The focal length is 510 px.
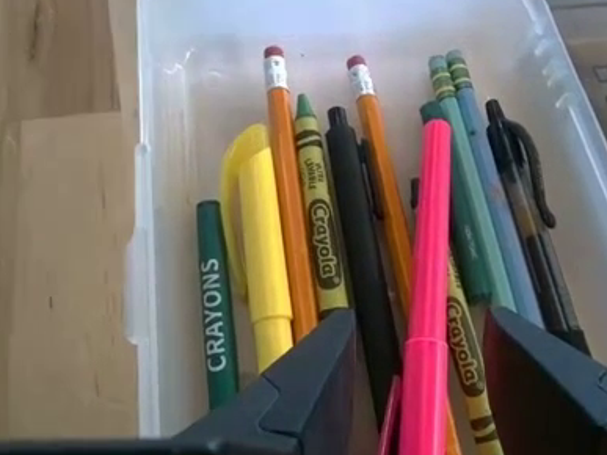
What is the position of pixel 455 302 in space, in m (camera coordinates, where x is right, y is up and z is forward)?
(0.047, -0.023, 0.151)

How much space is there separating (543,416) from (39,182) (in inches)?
6.30

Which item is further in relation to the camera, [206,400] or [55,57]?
[55,57]

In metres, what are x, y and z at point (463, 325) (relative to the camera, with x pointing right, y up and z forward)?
(0.049, -0.030, 0.148)

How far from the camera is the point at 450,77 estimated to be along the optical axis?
191 mm

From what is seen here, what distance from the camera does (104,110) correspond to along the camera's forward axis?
18.4 cm

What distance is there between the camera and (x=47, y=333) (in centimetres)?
15.1

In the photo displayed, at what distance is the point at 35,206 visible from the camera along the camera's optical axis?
0.167 metres

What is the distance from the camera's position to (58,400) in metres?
0.144

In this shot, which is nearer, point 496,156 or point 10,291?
point 10,291

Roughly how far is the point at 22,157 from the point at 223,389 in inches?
3.97

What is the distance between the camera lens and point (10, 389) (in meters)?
0.144

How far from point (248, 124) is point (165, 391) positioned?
0.093m

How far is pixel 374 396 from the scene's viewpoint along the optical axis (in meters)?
0.140

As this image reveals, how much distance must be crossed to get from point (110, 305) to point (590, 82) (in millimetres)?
203

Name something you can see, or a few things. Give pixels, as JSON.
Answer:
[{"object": "pink marker", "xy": [425, 256]}]

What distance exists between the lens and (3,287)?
15.6 centimetres

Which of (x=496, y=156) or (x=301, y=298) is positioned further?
(x=496, y=156)
